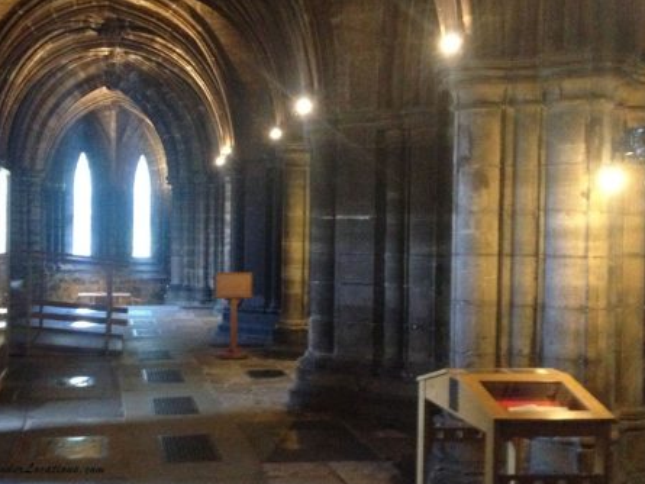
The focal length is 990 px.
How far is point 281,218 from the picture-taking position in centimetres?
1740

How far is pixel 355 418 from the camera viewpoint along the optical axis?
10591 millimetres

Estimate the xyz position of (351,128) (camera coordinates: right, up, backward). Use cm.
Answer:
(31, 122, -1070)

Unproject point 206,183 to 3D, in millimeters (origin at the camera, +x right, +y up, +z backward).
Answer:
(-3115, 1578, -26617)

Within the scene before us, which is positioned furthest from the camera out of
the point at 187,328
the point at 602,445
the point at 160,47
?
the point at 160,47

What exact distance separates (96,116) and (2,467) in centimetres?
3463

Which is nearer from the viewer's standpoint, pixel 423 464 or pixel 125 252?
pixel 423 464

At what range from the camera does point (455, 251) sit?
7432 millimetres

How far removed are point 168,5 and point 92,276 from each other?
16458 mm

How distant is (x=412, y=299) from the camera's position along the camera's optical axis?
10.3 m

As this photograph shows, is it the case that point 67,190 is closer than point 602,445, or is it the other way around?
point 602,445

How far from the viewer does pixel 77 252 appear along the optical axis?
43.1 m

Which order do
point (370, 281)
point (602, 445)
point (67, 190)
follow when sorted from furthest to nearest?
point (67, 190)
point (370, 281)
point (602, 445)

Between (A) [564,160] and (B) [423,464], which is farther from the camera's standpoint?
(A) [564,160]

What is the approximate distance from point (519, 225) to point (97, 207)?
3700 centimetres

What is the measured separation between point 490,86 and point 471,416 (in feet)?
11.4

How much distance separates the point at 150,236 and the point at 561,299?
37448 millimetres

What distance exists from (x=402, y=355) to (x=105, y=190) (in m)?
33.3

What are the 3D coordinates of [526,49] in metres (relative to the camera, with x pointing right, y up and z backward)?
(1.46, 1.37, -7.22)

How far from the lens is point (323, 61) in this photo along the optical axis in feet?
36.5

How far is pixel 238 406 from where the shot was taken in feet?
36.8

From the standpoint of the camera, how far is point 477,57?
7.30 m

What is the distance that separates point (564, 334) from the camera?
7.06m
